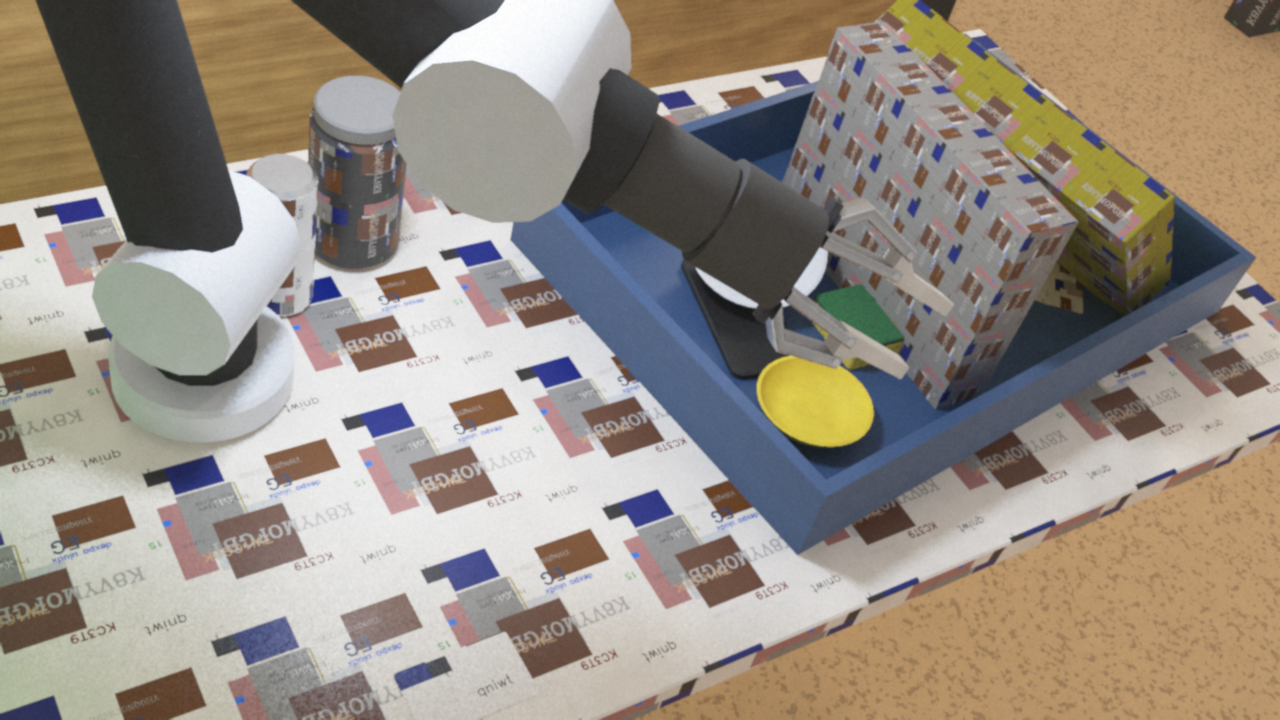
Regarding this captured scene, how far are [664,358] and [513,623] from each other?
262mm

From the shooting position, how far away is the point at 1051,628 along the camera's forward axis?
2.054m

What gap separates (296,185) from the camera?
1.051 m

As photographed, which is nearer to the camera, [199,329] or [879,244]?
[199,329]

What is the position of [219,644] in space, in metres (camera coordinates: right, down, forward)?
(-0.282, 0.191, 0.925)

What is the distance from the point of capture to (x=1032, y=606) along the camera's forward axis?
6.808 feet

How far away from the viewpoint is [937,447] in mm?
1113

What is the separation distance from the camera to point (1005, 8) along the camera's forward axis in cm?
331.8

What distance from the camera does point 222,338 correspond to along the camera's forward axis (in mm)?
951

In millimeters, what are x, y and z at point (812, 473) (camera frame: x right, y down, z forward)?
(129, 85, 1036)

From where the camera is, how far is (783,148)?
1.428 m

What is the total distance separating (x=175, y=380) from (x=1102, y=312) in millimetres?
866

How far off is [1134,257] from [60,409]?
35.47 inches

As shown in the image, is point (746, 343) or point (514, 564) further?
point (746, 343)

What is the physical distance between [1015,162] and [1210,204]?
2.009 meters

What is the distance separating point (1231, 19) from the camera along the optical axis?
3489 mm

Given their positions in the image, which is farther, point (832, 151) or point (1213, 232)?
point (1213, 232)
